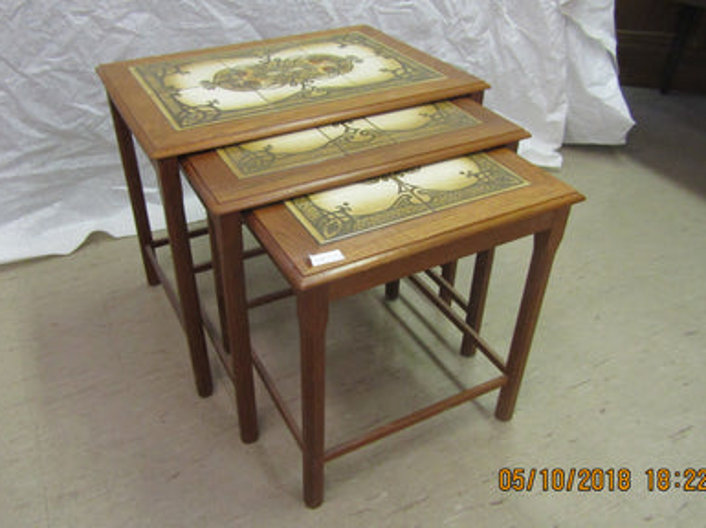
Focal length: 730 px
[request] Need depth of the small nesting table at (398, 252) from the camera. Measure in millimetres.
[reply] It's roughly 858 millimetres from the lens.
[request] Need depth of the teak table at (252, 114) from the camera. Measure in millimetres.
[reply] It's roughly 1079 millimetres from the lens.
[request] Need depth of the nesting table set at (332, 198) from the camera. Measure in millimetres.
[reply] It's roughly 941 millimetres from the lens.
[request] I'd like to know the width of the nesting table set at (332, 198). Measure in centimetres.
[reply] About 59.3 centimetres across.
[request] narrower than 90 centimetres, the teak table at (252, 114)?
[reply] yes
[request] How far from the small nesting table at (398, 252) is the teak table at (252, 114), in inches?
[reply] I get 14.1 inches.
